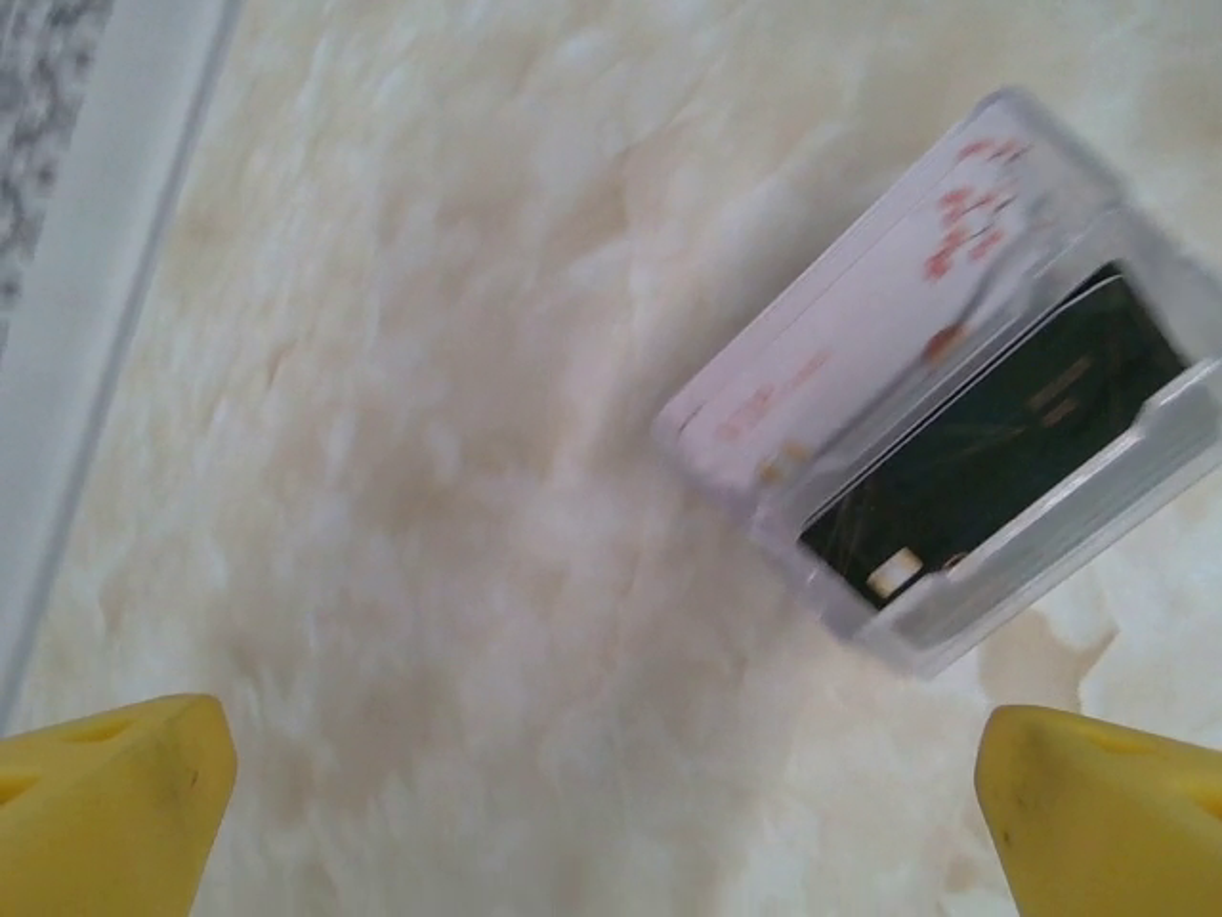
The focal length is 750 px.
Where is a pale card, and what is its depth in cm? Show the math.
Position in the image: (841, 325)
Edge pixels: (708, 479), (1017, 180)
Apparent size = sqrt((1017 - 708)**2 + (479 - 180)**2) = 430 px
Actual size ~ 8.9 cm
Depth = focal length * actual size / apparent size = 750 * 8.9 / 430 = 15.5 cm
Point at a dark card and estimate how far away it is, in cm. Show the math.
Position in the image: (993, 449)
Edge pixels: (847, 581), (1149, 317)
Apparent size = sqrt((1149 - 847)**2 + (581 - 317)**2) = 401 px
Actual size ~ 8.2 cm
Depth = focal length * actual size / apparent size = 750 * 8.2 / 401 = 15.3 cm
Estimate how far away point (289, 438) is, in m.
0.327
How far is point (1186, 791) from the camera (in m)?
0.069
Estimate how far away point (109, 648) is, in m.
0.372
